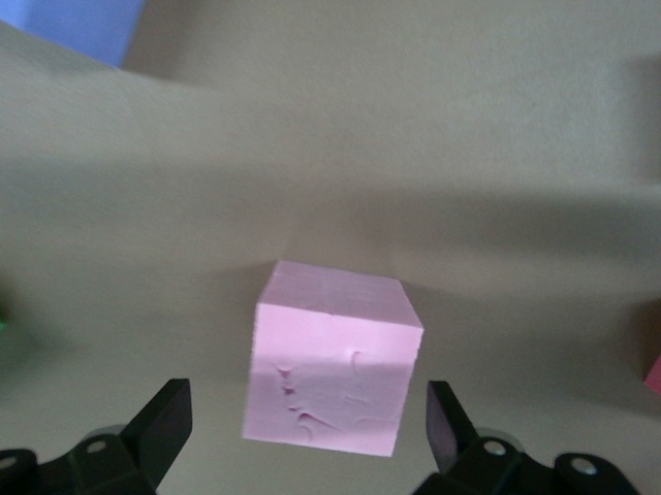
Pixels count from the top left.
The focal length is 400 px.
Q1. How far back from the lens is the pink block near x=332, y=361 (cm)?
A1. 15.3 centimetres.

Q2. Can you tell how much farther the camera is from the point at x=618, y=324 than from the point at x=258, y=369 (cm)?
A2. 6.2 centimetres.

Q3. From the viewpoint of this shot, is the point at x=184, y=164 under 8 centimetres away? Return a boolean.
A3. False

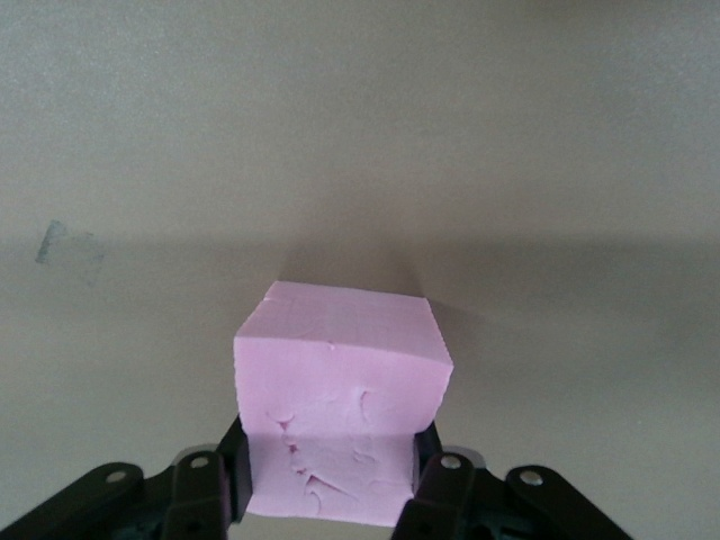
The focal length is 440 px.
Q4. How far back from the lens is the point at x=433, y=294 (cm)?
A4. 17.8 centimetres.

Q5. From the viewpoint of this shot, is the pink block near x=338, y=394 under 9.4 centimetres away? Return a boolean.
A5. False

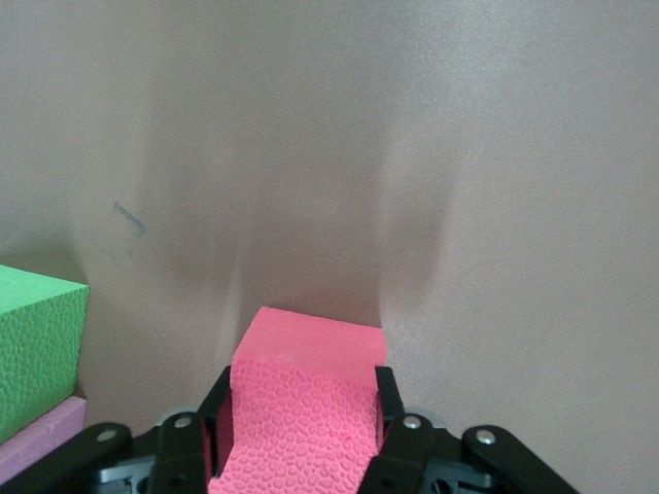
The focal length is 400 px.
Q6. How far back from the lens is the point at x=94, y=353 (cm)?
A6. 20.2 centimetres.

Q7. From the viewpoint of this shot, is the point at x=274, y=172 under 7.9 centimetres away? Return a boolean.
A7. False

